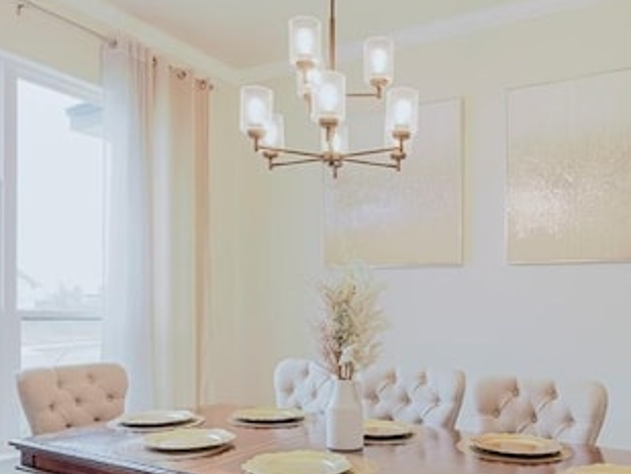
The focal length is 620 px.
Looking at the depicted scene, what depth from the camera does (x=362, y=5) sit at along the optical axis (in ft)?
11.9

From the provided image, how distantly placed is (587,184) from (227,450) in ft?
7.64

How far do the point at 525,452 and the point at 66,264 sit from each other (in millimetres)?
2917

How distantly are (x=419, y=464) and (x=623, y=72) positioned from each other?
243cm

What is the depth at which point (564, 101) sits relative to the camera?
333cm

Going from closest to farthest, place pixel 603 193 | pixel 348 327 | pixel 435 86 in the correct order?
pixel 348 327 → pixel 603 193 → pixel 435 86

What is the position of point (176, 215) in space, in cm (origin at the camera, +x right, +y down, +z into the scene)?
(-88, -12, 412)

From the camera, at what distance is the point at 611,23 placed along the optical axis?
10.7ft

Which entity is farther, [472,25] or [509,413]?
[472,25]

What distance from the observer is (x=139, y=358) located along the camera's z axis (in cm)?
377

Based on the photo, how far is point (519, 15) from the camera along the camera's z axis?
3.54 metres

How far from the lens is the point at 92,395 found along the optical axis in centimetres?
279

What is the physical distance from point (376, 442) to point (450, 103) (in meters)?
2.31

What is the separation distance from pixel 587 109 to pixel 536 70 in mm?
394

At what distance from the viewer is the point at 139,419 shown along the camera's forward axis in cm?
239

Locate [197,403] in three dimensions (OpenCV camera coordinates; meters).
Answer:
(-0.78, 1.12, 4.11)

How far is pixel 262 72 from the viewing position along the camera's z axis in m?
4.65

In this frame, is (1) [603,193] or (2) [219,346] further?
(2) [219,346]

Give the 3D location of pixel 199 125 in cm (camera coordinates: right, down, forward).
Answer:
(-77, -73, 438)

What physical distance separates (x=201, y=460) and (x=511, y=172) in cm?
242

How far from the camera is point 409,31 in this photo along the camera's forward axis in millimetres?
3903

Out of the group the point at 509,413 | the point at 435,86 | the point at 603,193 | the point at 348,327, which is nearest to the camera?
the point at 348,327

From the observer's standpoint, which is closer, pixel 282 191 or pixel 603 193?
pixel 603 193
